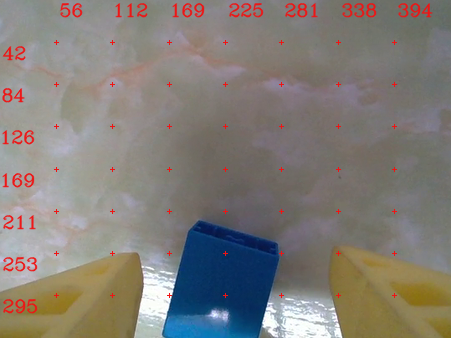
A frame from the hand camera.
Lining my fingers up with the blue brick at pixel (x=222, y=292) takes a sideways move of 0.4 centimeters left.
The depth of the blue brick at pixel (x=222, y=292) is 10.8 centimeters.
